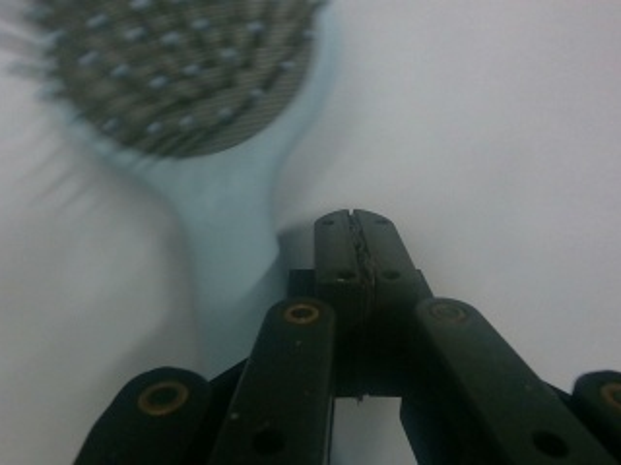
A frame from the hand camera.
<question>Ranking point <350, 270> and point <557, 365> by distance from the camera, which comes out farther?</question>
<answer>Point <557, 365> is more distant.</answer>
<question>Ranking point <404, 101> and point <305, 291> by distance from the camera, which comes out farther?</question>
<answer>Point <404, 101> is more distant.</answer>
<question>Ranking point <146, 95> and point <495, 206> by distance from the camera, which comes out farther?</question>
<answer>Point <495, 206> is more distant.</answer>
